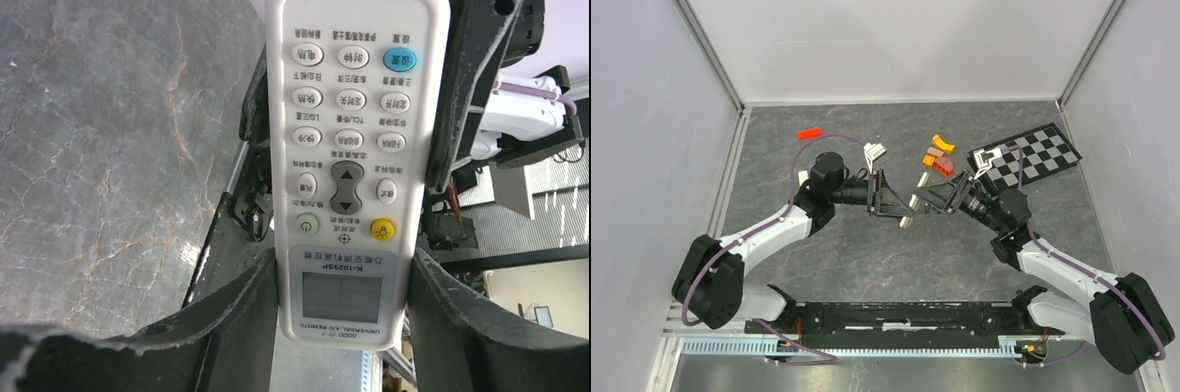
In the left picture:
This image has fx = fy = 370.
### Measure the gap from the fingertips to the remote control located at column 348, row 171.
4.8 centimetres

